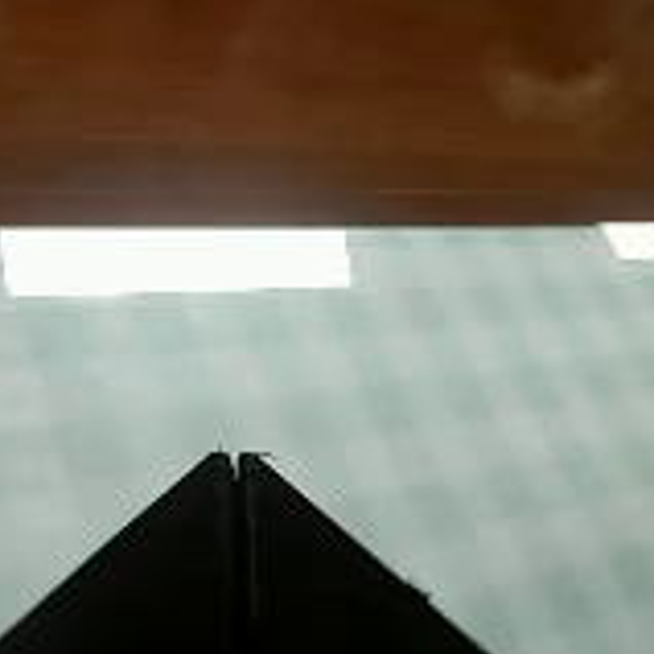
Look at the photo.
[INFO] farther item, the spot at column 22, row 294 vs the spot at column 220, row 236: the spot at column 220, row 236
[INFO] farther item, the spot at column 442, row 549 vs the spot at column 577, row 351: the spot at column 577, row 351
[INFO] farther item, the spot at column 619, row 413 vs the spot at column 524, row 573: the spot at column 619, row 413
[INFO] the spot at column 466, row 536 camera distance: 678 millimetres
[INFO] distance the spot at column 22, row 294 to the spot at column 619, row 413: 503 millimetres
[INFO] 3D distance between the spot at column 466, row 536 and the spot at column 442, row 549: 26 millimetres
